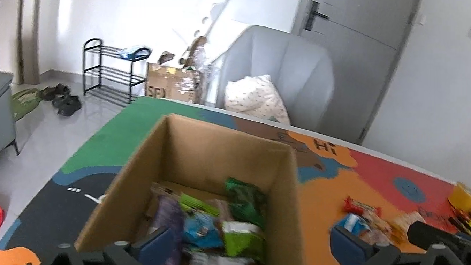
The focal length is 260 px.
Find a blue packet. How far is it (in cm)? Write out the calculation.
Position in the image: (199, 229)
Endpoints: (203, 212), (203, 248)
Span in the image = 248 - 212 = 36 px
Real span ~ 3.5 cm
Depth = focal length * real span / span in the image = 260 * 3.5 / 36 = 25.3 cm
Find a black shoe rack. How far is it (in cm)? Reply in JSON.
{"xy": [103, 76], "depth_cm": 205.4}
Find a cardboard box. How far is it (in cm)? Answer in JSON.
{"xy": [194, 155], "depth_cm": 31.5}
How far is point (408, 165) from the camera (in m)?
0.621
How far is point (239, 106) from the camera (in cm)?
99.0
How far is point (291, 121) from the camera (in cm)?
111.4
